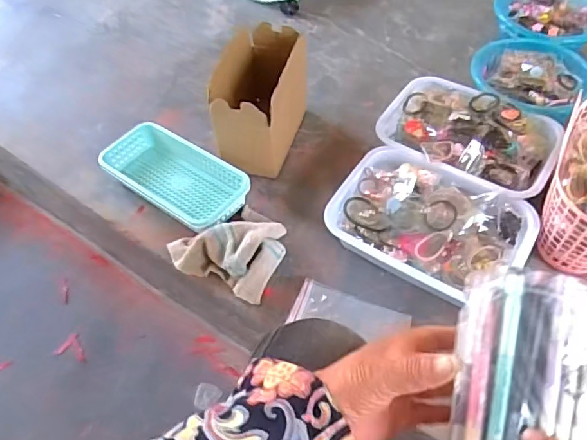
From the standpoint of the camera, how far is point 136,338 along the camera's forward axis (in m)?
0.93

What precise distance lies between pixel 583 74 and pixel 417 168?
43.2 centimetres

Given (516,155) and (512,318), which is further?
(516,155)

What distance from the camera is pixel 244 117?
77.8 centimetres

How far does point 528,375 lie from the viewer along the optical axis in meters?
0.33

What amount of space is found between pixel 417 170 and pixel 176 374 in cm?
58.1

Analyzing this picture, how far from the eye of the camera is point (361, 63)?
3.605 feet

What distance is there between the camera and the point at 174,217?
0.84 m

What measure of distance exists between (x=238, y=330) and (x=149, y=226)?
231mm

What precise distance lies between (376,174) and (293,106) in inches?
8.10

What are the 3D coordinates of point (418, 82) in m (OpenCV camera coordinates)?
(0.238, -0.263, 0.964)

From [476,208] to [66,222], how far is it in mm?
778

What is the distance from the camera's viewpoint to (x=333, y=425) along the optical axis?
1.122 ft

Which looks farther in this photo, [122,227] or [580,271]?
[122,227]

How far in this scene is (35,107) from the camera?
1.05 metres

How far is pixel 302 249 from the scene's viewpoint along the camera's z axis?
837 mm

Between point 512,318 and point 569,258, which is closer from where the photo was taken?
point 512,318

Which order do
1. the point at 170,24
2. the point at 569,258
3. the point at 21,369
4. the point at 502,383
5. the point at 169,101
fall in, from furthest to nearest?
1. the point at 170,24
2. the point at 169,101
3. the point at 21,369
4. the point at 569,258
5. the point at 502,383

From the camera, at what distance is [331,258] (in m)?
0.83

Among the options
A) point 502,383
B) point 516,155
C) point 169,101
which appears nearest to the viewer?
point 502,383

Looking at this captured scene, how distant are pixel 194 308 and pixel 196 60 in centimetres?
55.0

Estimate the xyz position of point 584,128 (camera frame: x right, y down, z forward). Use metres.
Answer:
(0.448, -0.140, 0.780)

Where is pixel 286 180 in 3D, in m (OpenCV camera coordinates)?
(-0.013, -0.072, 0.919)
